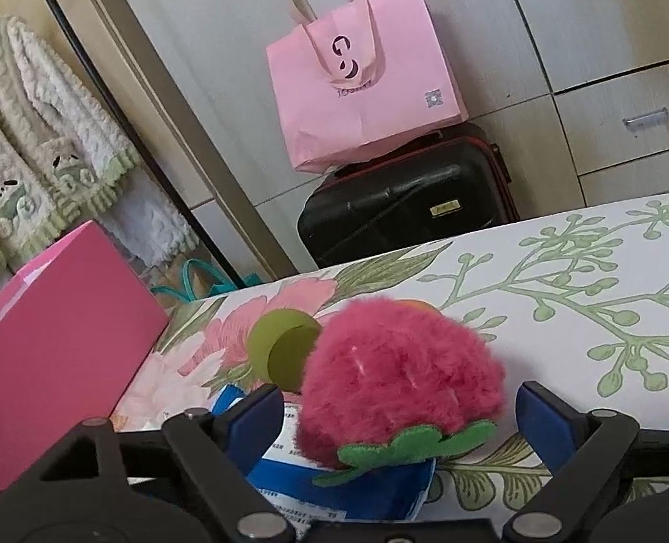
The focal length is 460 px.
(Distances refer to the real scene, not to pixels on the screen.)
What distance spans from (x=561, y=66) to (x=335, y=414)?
0.836m

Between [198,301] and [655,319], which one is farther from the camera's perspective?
[198,301]

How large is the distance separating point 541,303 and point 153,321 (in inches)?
11.85

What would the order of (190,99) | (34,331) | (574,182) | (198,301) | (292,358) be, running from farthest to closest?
(190,99), (574,182), (198,301), (34,331), (292,358)

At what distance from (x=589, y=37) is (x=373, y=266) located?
712 millimetres

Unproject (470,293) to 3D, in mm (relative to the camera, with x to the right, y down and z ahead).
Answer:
(65, 10, 218)

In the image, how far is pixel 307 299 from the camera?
0.290 metres

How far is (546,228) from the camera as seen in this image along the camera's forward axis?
22.7 centimetres

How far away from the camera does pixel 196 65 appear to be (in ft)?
2.918

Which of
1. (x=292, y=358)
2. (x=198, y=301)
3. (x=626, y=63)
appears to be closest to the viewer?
(x=292, y=358)

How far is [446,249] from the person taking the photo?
0.258m

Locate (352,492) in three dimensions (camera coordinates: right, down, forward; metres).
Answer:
(0.004, 0.072, 0.140)

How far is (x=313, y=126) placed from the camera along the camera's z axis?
0.778 metres

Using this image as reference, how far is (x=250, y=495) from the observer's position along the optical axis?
0.212ft

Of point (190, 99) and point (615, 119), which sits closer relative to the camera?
point (615, 119)

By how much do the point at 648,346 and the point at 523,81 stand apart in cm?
75.8

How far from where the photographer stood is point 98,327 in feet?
1.047

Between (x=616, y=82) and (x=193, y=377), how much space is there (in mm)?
850

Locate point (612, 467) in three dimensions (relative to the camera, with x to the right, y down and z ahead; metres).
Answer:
(0.047, 0.034, 0.064)

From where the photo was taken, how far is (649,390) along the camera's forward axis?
12.7cm

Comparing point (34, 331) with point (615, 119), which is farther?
point (615, 119)

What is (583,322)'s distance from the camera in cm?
16.7

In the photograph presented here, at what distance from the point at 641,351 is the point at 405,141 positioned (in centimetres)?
64.9
